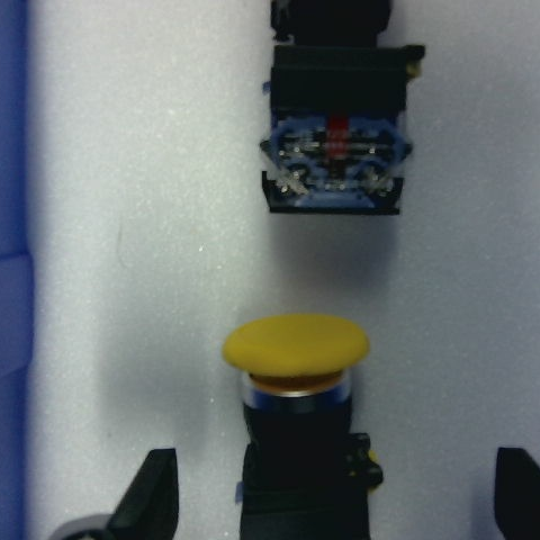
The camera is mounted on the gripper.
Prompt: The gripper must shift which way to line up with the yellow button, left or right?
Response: Left.

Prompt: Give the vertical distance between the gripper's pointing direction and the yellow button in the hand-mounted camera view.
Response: Up: 4.1 cm.

